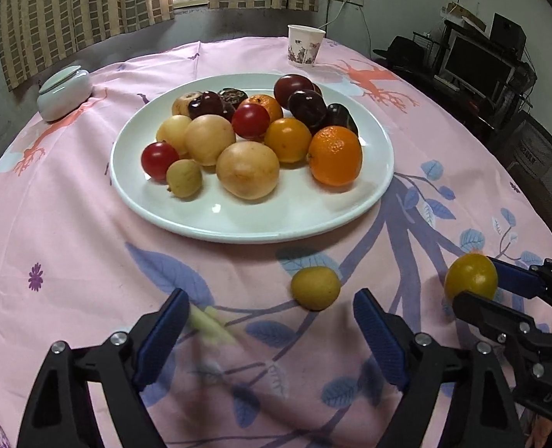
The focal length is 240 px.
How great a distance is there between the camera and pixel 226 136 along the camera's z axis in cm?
17.3

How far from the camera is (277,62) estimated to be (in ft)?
1.285

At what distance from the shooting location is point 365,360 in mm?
115

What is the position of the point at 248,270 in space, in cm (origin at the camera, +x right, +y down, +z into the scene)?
(-1.7, 2.9, 14.7)

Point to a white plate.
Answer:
(251, 228)

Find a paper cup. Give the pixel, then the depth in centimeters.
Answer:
(306, 45), 34.6 centimeters

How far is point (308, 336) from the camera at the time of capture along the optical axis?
12.4 cm

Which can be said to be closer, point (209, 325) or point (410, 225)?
point (209, 325)

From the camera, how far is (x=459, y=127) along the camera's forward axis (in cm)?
29.9

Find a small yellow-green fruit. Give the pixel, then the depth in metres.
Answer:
[315, 288], 0.124 metres

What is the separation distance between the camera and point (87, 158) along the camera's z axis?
8.11 inches

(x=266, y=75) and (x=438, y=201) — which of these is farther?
(x=266, y=75)

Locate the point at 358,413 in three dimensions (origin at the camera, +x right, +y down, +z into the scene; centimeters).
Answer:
(4.6, 10.5, 9.5)

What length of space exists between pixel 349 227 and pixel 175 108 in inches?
7.84

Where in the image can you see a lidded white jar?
(64, 93)

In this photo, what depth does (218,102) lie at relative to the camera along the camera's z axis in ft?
0.603

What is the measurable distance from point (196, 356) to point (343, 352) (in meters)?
0.083

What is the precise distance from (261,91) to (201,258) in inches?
8.95

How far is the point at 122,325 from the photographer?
0.382ft

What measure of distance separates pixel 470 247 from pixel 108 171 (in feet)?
1.161

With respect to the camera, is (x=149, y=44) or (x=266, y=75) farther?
(x=149, y=44)
